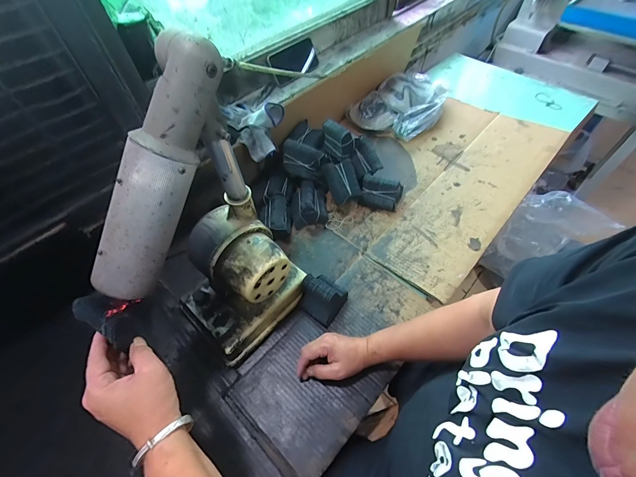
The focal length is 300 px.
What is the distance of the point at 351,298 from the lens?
1.999ft

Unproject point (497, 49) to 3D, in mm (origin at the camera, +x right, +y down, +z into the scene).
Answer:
(825, -867, 1376)

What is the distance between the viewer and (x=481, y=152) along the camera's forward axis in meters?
0.832

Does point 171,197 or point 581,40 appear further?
point 581,40

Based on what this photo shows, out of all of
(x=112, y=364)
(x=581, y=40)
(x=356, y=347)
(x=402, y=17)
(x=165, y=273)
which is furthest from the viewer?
(x=581, y=40)

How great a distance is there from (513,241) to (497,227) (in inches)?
7.60

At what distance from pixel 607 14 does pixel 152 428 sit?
184.6 centimetres

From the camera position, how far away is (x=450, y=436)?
285 millimetres

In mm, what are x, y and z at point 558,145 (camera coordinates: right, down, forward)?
(642, -248, 800)

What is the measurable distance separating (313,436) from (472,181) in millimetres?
671

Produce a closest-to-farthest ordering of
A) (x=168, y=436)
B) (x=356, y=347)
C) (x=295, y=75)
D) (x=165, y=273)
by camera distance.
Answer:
(x=168, y=436) < (x=356, y=347) < (x=165, y=273) < (x=295, y=75)

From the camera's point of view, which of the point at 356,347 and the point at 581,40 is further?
the point at 581,40

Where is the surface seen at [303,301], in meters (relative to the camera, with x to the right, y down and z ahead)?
(-0.028, 0.123, 0.584)

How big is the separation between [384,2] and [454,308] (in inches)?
41.16

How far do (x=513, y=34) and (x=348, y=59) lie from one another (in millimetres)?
937

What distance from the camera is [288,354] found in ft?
1.824

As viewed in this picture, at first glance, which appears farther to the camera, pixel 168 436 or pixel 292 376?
pixel 292 376

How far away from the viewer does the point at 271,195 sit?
681 mm

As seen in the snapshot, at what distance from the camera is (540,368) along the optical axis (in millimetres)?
244

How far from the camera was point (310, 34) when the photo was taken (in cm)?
82.6

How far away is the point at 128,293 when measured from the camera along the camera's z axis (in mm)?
316

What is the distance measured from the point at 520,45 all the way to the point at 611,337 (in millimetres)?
1714

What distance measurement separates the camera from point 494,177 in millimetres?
768
